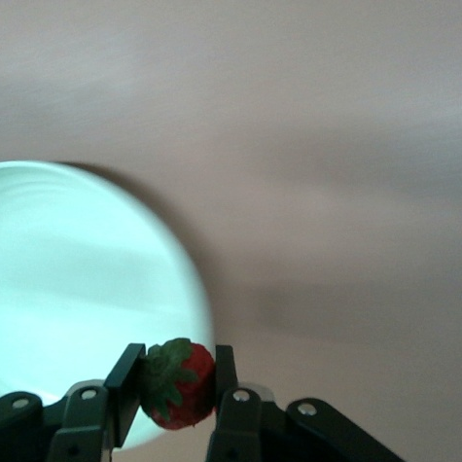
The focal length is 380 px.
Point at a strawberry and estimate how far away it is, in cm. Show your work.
Position in the image: (177, 369)
Opposite edges: (177, 338), (177, 429)
Apparent size = 429 − 338 = 91 px
Actual size ≈ 3.1 cm
Distance from the camera = focal length × actual size / apparent size = 380 × 3.1 / 91 = 12.9 cm
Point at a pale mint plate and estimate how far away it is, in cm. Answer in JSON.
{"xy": [35, 267], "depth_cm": 24.3}
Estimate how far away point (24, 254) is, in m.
0.24
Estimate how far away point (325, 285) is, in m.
0.22
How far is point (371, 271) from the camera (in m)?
0.21
